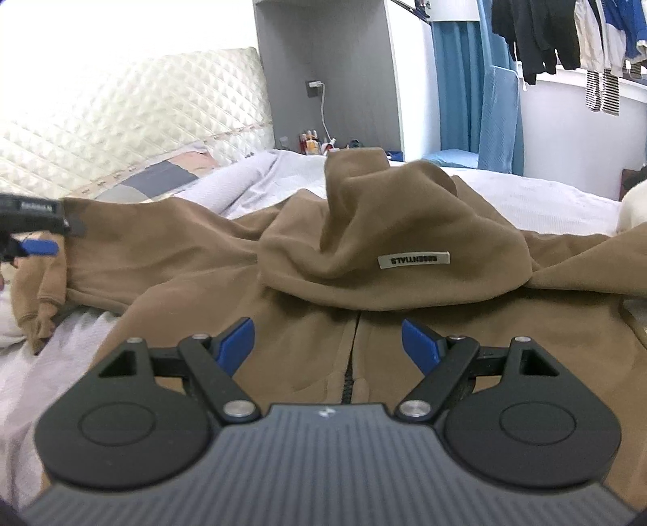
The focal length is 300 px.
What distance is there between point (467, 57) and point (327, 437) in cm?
250.0

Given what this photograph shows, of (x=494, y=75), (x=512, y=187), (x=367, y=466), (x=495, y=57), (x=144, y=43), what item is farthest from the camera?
(x=495, y=57)

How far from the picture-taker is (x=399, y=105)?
4.721 ft

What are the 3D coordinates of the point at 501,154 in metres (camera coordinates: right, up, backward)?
(1.018, 0.605, -1.455)

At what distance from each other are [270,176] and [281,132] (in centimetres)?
67.2

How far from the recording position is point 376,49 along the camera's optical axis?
1.317 meters

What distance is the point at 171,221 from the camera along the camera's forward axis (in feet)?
1.423

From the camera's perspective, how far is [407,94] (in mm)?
1487

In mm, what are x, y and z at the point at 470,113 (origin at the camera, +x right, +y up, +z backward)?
(1112, 1119, -1915)

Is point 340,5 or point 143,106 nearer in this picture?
point 143,106

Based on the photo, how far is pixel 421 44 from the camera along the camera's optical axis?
156.1 centimetres

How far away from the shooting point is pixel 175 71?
884 mm

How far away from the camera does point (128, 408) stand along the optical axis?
0.050 meters

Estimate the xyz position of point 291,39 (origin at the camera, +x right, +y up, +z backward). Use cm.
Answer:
(-19.3, 122.2, -133.8)

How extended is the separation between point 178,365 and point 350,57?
5.794 feet

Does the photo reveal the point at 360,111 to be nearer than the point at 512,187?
No

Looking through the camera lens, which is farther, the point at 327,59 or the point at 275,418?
the point at 327,59

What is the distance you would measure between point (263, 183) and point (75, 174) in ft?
2.115

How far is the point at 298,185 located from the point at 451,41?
1.946 metres

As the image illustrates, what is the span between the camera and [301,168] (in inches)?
36.14

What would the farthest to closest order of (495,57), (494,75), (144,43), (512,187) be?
(495,57) → (494,75) → (144,43) → (512,187)

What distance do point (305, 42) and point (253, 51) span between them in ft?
1.444

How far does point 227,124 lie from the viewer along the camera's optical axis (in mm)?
1131
